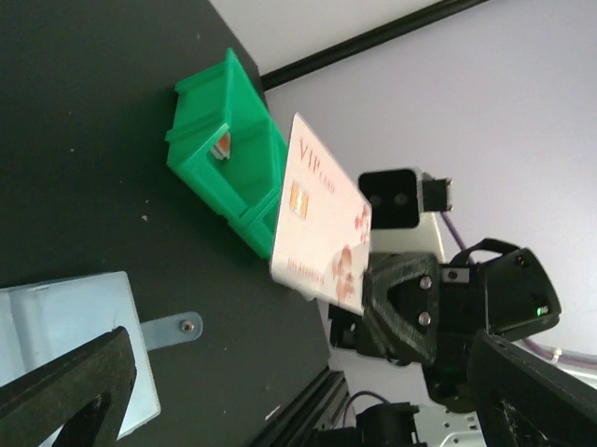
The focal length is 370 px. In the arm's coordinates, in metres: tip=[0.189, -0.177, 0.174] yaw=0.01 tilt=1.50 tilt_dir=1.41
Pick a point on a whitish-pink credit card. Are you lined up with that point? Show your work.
Whitish-pink credit card: at (320, 258)
Spot straight below the gripper: left of the image
Error right in the image ≈ 0.006 m
Error up in the image ≈ 0.042 m
Image right, in the arm's axes = (cos(yaw), sin(yaw)) = (cos(0.01), sin(0.01)) = (1.000, 0.010)
Image up, in the arm's axes = (-sin(yaw), cos(yaw)) = (-0.010, 1.000)
Move = error right × image right + error up × image up = 0.006 × (1.000, 0.010) + 0.042 × (-0.010, 1.000) = (0.006, 0.042) m
Goal = tip + move = (0.189, -0.177) + (0.006, 0.042) = (0.195, -0.135) m
Distance to move = √(0.006² + 0.042²) = 0.042 m
Lined up (within 0.02 m)? 0.042 ≥ 0.02, so no
